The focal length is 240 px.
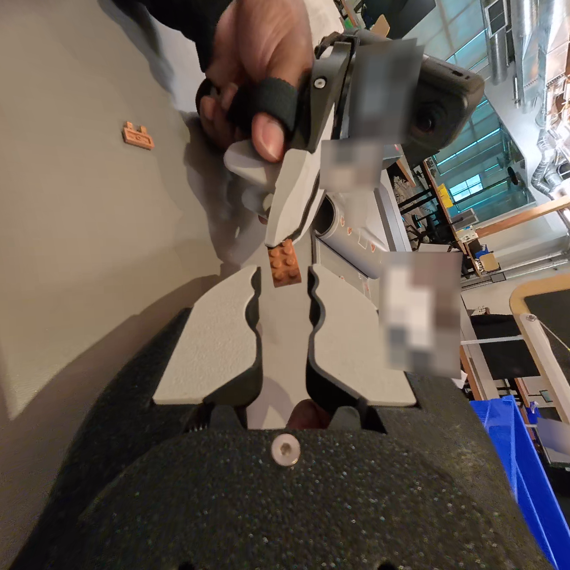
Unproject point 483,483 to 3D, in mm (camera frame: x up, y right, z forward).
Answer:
(-41, 41, 49)

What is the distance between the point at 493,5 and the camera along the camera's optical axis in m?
4.56

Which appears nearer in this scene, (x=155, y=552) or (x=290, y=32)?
(x=155, y=552)

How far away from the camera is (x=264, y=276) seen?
0.668 feet

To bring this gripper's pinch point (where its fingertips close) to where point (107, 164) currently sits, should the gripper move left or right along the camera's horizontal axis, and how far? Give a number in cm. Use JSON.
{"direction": "left", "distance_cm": 10.4}

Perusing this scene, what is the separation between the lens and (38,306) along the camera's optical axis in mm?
100

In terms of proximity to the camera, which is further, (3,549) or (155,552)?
(3,549)

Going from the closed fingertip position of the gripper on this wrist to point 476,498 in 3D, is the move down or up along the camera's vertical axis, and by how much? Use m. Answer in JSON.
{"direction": "down", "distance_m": 0.051}

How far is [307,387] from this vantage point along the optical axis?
0.08 metres

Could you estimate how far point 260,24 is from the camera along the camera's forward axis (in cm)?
13.5

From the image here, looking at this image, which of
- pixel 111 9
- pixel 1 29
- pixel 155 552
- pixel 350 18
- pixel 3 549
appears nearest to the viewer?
pixel 155 552

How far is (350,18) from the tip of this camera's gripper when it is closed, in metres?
4.60

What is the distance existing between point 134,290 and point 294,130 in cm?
12.8

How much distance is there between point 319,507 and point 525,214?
281.46 inches

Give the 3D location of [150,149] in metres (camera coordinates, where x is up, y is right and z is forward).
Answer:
(0.093, -0.092, 0.164)

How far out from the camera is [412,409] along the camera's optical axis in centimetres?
6.2

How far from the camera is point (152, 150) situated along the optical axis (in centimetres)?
16.5

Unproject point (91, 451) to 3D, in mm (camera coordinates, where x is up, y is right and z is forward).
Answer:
(-36, -42, 52)

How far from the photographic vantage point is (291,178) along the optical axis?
0.14m

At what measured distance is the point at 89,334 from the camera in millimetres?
108

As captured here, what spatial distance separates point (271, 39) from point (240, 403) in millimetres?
188

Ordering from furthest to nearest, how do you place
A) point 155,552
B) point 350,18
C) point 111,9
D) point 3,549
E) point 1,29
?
point 350,18
point 111,9
point 1,29
point 3,549
point 155,552

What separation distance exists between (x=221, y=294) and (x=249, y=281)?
1.5 centimetres

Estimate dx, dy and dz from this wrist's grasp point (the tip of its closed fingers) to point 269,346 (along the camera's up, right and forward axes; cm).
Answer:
(-5.6, -1.1, 3.8)

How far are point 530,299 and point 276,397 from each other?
1.798 ft

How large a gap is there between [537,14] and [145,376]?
7.01m
